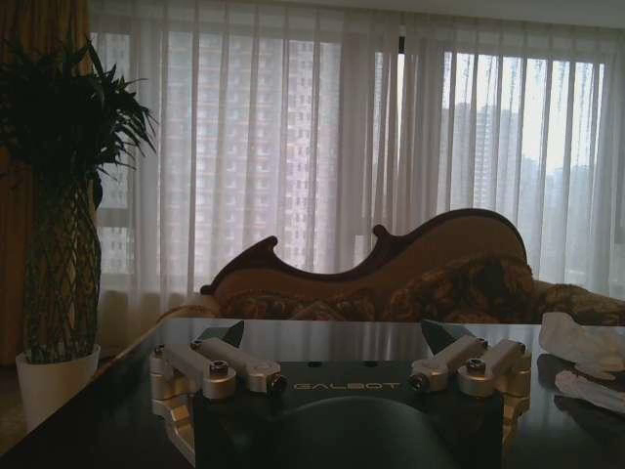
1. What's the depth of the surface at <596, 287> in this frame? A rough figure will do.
The surface at <596, 287> has a depth from the camera of 2.7 metres.
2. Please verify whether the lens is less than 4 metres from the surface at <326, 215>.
Yep.
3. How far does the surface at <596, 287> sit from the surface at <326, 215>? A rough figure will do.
Going straight from the surface at <326, 215> to the surface at <596, 287> covers 2.0 metres.
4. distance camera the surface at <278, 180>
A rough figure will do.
The surface at <278, 180> sits 2.5 metres from the camera.
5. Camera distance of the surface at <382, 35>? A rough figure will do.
Looking through the camera, the surface at <382, 35> is about 2.5 metres away.
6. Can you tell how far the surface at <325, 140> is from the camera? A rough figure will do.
The image puts the surface at <325, 140> at a depth of 2.5 metres.
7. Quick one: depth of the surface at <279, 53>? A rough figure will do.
Relative to the camera, the surface at <279, 53> sits at a depth of 2.5 metres.
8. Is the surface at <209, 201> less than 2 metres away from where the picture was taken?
Nope.
